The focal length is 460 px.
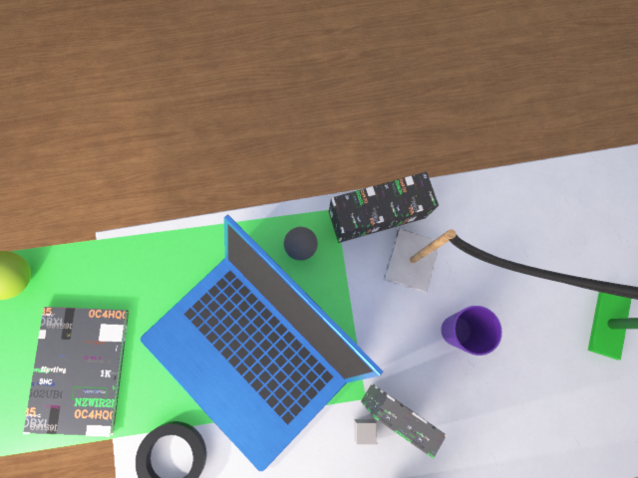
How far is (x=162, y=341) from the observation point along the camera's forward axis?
79.7 centimetres

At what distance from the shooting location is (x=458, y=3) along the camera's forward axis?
6.080ft

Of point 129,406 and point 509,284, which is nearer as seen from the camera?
point 129,406

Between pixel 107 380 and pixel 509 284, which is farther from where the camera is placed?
pixel 509 284

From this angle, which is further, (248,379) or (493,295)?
(493,295)

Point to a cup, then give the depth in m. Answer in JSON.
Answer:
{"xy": [473, 330], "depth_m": 0.815}

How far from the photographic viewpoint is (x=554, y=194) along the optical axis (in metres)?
0.889

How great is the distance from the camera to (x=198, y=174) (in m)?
1.670

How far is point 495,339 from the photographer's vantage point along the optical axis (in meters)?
0.733

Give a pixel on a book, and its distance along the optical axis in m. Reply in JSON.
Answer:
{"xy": [77, 371], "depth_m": 0.778}

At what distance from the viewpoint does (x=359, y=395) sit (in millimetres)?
801

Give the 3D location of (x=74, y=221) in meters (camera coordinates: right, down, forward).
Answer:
(-0.867, -0.062, 1.619)

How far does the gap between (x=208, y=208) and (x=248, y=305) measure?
35.57 inches

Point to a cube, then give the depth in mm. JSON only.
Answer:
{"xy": [365, 431], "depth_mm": 757}

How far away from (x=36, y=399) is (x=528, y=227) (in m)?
0.929

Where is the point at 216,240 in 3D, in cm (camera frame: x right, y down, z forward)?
(-19.0, 0.3, 84.9)

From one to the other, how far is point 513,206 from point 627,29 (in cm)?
152.8

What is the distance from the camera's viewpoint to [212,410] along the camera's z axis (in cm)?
77.7

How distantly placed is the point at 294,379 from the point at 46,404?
1.368ft

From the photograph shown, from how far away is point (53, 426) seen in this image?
0.760 m
